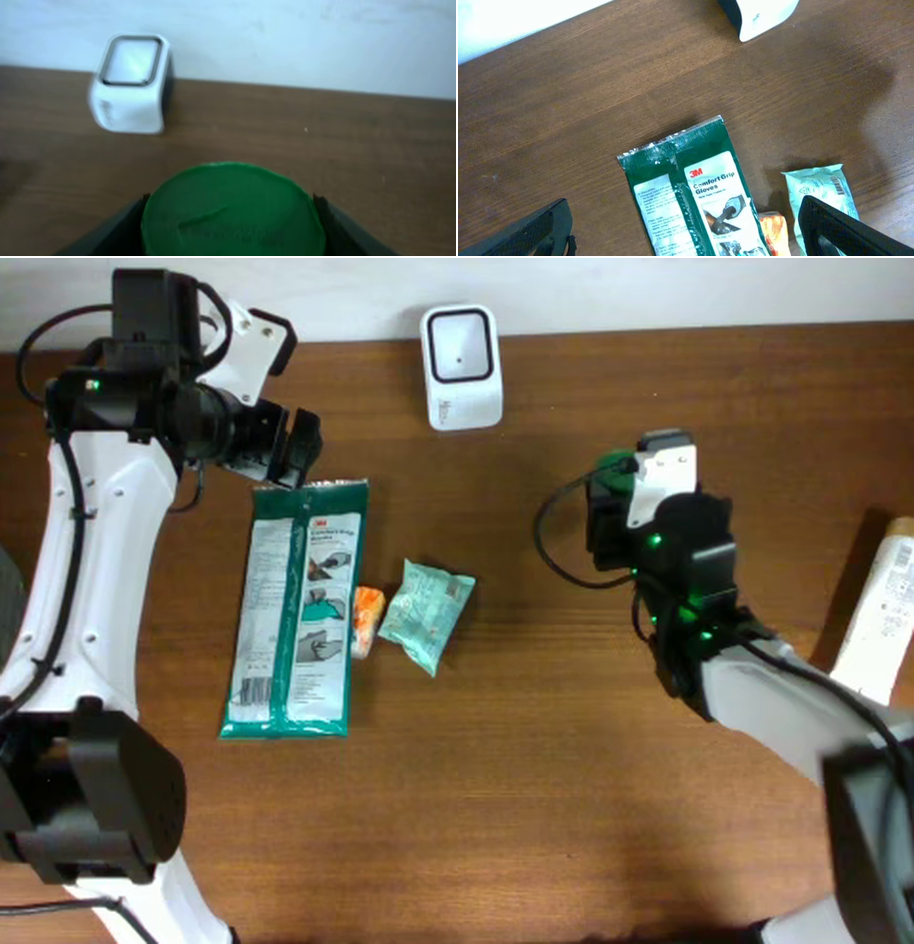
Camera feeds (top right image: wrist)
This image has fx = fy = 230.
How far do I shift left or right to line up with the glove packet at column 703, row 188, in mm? Right by 20 mm
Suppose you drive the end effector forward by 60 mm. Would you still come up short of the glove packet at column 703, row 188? Yes
